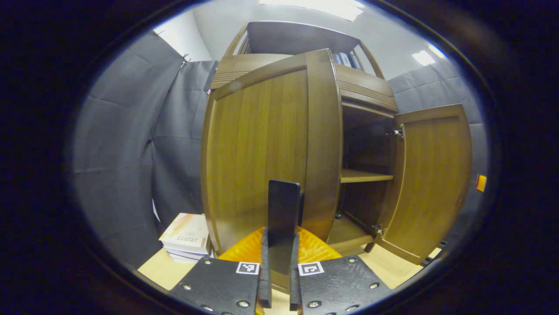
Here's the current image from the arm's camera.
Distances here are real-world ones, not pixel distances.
Between point (312, 106) and point (385, 198), how far is it?
457mm.
Work out how far point (385, 198) is from the camera's viewpoint.
362mm.
Point (301, 168) is it farther from camera than point (334, 167)? Write 1 for yes and 0 for no.
1
How far off is point (172, 192) from point (334, 167)?
992mm.
Given point (177, 113) and point (312, 106), return the one closer to the camera.
Point (312, 106).
Is the camera more than 60mm away from point (333, 101)? Write 1 for yes and 0 for no.
1
Let me know the depth of point (172, 192).
711mm.
